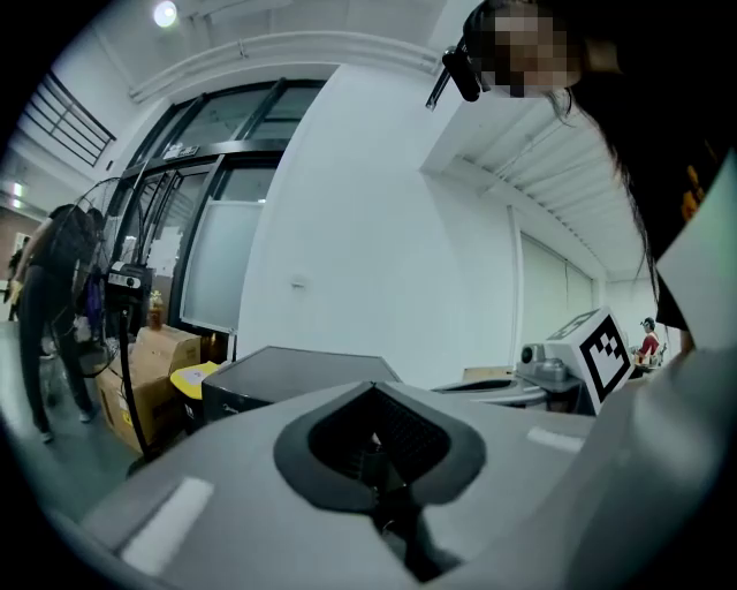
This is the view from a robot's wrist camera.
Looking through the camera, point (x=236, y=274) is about 1.30 meters away.
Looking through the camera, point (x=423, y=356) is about 1.21 meters away.
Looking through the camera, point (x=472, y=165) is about 1.34 meters away.
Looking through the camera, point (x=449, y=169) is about 1.30 meters away.
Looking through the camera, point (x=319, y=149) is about 1.15 meters away.
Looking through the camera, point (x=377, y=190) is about 1.22 meters away.
